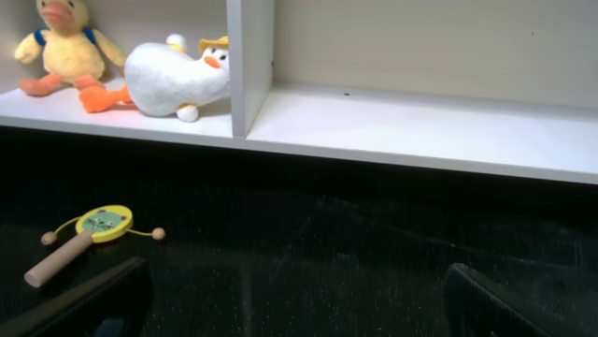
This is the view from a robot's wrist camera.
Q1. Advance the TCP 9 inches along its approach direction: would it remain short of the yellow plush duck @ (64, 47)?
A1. yes

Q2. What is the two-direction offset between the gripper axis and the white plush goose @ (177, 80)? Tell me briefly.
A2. 5.1 inches left and 0.3 inches up.

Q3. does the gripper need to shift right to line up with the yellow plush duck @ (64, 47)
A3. no

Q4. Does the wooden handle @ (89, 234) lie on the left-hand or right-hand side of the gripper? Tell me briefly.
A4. Left.

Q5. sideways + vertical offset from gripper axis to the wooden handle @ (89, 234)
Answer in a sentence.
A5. It's 8.0 inches left and 4.6 inches down.

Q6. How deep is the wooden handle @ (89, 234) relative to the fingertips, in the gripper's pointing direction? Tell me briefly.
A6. 6.0 inches forward.

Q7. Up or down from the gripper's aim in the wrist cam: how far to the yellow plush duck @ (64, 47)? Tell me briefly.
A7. Around 1.2 inches up, I think.

